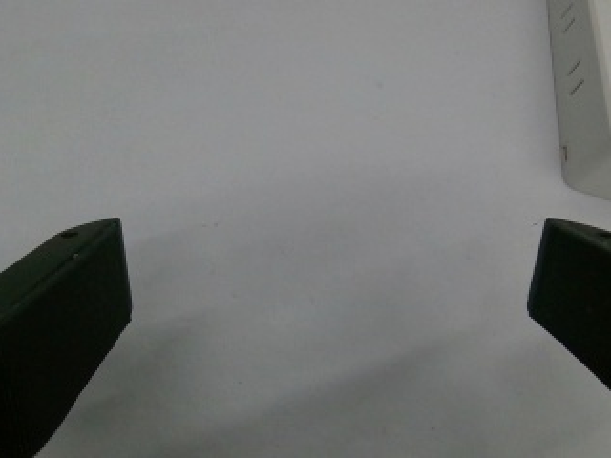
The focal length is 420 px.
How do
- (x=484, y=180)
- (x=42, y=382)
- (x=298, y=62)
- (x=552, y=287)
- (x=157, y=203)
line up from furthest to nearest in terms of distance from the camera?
1. (x=298, y=62)
2. (x=484, y=180)
3. (x=157, y=203)
4. (x=552, y=287)
5. (x=42, y=382)

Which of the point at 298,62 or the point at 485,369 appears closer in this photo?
the point at 485,369

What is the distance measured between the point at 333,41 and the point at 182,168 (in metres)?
0.093

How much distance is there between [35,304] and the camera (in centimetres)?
6.1

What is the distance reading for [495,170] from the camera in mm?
153

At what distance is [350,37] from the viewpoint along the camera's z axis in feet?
0.603

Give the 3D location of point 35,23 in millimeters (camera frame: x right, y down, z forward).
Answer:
(-108, -82, 163)

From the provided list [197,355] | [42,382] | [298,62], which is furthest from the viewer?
[298,62]

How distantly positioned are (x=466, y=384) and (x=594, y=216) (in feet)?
0.274

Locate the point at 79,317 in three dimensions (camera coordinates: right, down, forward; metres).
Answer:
(-0.039, 0.015, 0.071)

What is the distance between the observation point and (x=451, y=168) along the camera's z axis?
0.495ft

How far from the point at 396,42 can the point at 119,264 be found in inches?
6.20

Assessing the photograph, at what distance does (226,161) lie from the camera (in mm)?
140

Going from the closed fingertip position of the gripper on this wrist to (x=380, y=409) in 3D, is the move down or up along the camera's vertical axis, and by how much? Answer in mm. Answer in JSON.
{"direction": "down", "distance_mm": 44}

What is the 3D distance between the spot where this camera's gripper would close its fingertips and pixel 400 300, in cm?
2.9

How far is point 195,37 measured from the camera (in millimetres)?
171

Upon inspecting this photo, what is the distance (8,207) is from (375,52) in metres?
0.150

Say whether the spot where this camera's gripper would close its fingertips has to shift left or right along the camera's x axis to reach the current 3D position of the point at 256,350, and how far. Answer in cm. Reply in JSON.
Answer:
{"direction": "left", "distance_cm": 2.2}

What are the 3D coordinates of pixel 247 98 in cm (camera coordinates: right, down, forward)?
(-2.2, -5.0, 15.7)

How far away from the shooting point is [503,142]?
0.529ft

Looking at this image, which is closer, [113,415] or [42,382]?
[42,382]

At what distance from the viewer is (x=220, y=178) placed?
0.449 ft

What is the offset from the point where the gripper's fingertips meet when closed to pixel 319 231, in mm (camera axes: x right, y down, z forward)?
(-4, -1, 19)

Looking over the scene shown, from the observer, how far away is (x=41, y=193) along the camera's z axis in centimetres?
12.6

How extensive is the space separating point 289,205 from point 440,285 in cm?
5.3

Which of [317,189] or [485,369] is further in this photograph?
[317,189]

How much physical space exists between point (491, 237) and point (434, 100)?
0.212 feet
